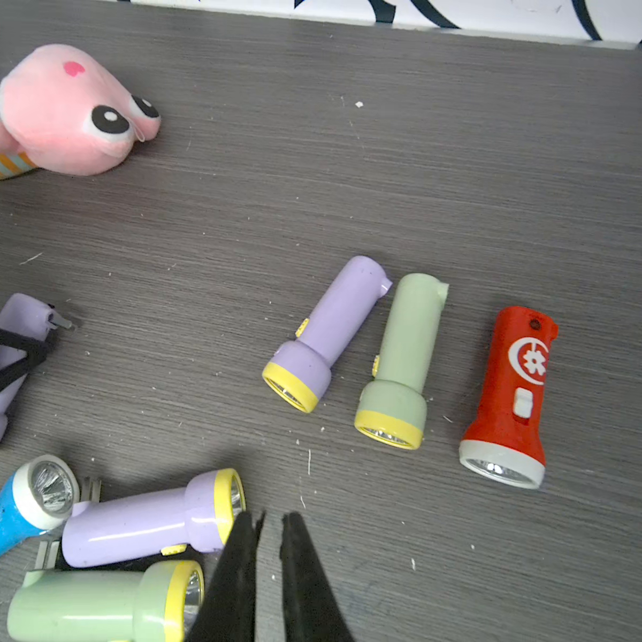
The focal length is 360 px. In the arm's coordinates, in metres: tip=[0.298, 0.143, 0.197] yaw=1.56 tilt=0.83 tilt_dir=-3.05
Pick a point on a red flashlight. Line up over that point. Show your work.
Red flashlight: at (512, 388)
Where the gripper would land: (305, 489)
Gap right in the picture: about 0.140 m
Gap up in the picture: about 0.061 m
Picture right, in the arm's axes = (cos(yaw), sin(yaw)) = (cos(1.56), sin(1.56)) = (0.011, 1.000)
Picture up, in the arm's axes = (-sin(yaw), cos(yaw)) = (-1.000, 0.011)
Move = gap right * picture right + gap up * picture up = 0.140 * (0.011, 1.000) + 0.061 * (-1.000, 0.011) = (-0.059, 0.141) m
Goal = tip + move = (0.298, 0.143) + (-0.059, 0.141) = (0.239, 0.284) m
Length of the move = sqrt((-0.059)^2 + 0.141^2) = 0.153 m
Lined up before the move (within 0.02 m)? 0.153 >= 0.02, so no
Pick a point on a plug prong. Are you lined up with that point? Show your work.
Plug prong: at (63, 321)
Where the gripper would land: (305, 489)
Gap right in the picture: about -0.209 m
Gap up in the picture: about 0.127 m
Picture right, in the arm's axes = (cos(yaw), sin(yaw)) = (cos(1.56), sin(1.56)) = (0.011, 1.000)
Picture up, in the arm's axes = (-sin(yaw), cos(yaw)) = (-1.000, 0.011)
Move = gap right * picture right + gap up * picture up = -0.209 * (0.011, 1.000) + 0.127 * (-1.000, 0.011) = (-0.129, -0.208) m
Goal = tip + move = (0.298, 0.143) + (-0.129, -0.208) = (0.169, -0.065) m
Length of the move = sqrt((-0.129)^2 + (-0.208)^2) = 0.245 m
Lined up (within 0.02 m)? 0.245 >= 0.02, so no
